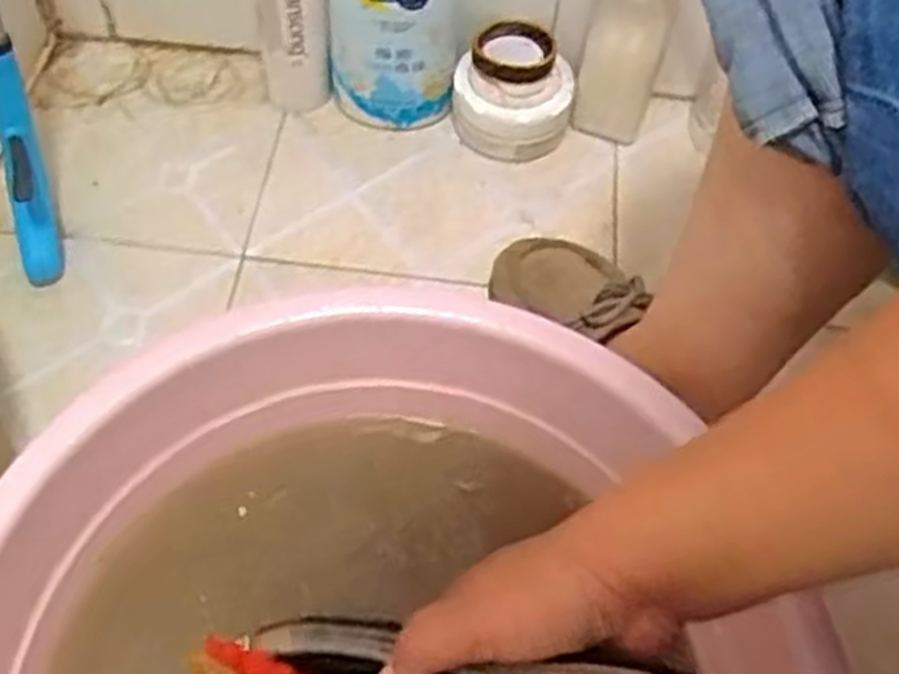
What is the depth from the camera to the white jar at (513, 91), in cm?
85.4
